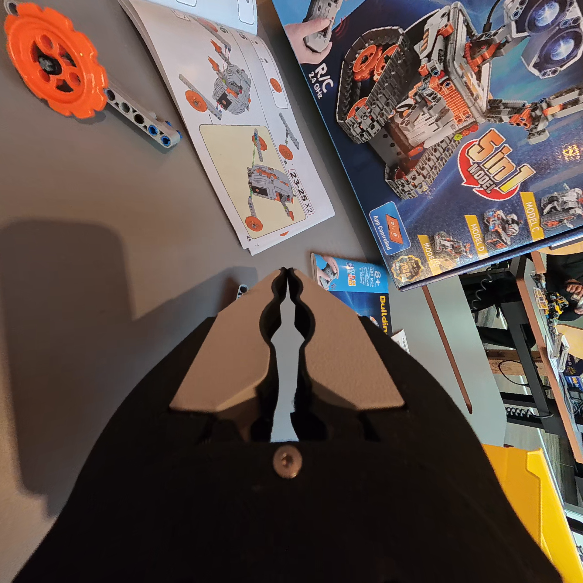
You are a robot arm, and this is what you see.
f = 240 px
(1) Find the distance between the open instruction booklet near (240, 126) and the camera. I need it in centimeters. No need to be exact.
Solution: 20
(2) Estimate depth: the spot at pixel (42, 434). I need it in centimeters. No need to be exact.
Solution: 11
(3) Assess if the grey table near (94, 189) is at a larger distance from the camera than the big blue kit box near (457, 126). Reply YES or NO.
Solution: NO
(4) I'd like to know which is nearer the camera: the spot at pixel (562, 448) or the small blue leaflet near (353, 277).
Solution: small blue leaflet near (353, 277)
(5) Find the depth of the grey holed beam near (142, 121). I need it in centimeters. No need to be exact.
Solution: 15
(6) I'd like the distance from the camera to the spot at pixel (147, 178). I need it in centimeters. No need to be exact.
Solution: 15
